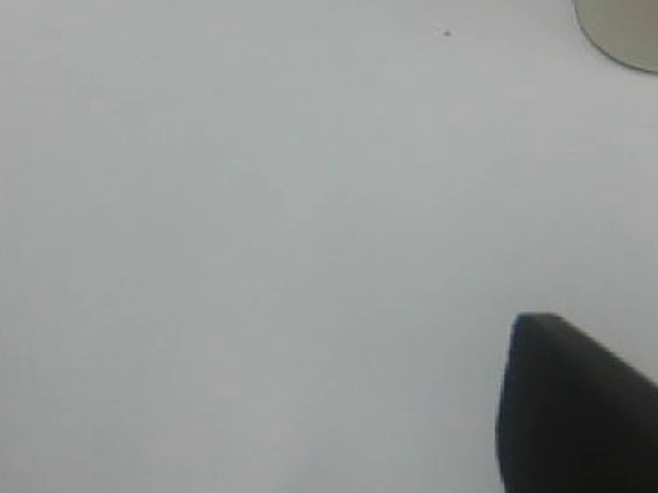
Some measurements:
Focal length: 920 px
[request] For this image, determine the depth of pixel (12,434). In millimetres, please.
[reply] 307 millimetres, roughly.
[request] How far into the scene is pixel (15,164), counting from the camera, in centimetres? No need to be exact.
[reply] Its depth is about 35 centimetres.
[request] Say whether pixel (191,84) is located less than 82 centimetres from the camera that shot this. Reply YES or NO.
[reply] YES
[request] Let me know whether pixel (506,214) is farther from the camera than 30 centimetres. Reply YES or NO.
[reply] YES
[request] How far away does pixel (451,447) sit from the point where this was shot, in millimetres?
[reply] Its depth is about 328 millimetres.
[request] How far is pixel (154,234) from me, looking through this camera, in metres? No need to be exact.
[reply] Depth: 0.35 metres.
